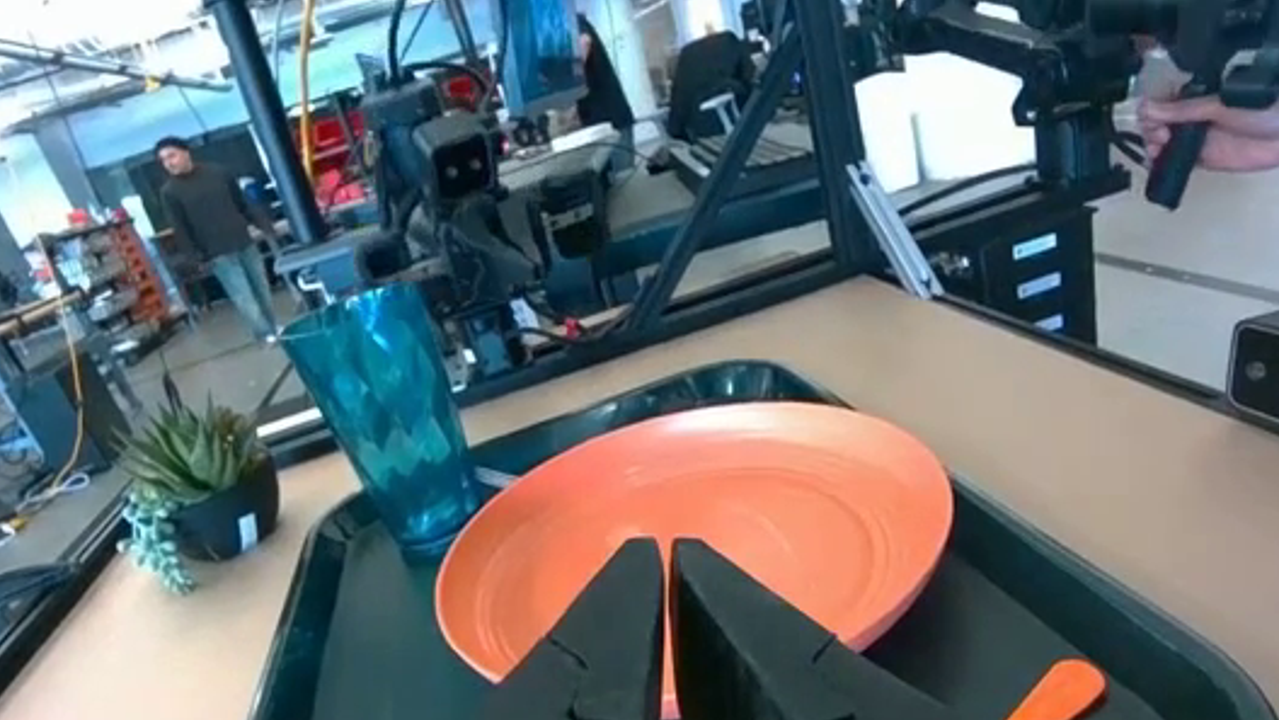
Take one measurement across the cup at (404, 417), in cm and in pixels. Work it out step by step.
Actual span: about 7.9 cm
Edge pixels: (343, 448), (451, 394)
Span in pixels = sqrt((451 - 343)^2 + (448 - 394)^2) = 121 px
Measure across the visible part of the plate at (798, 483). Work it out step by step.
Actual span: about 26.0 cm
Edge pixels: (446, 557), (951, 513)
Span in pixels = sqrt((951 - 446)^2 + (557 - 513)^2) = 507 px
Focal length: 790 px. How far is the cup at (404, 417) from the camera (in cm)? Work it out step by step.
Depth = focal length * actual span / span in pixels = 790 * 7.9 / 121 = 51.6 cm
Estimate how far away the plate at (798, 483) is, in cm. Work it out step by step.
Depth = focal length * actual span / span in pixels = 790 * 26.0 / 507 = 40.5 cm
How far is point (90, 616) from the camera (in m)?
0.609
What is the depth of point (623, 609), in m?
0.081
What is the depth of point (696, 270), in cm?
102.9
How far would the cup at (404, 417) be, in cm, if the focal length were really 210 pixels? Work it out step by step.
Depth = focal length * actual span / span in pixels = 210 * 7.9 / 121 = 13.7 cm
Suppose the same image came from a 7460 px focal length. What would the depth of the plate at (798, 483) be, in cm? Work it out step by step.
Depth = focal length * actual span / span in pixels = 7460 * 26.0 / 507 = 382.6 cm
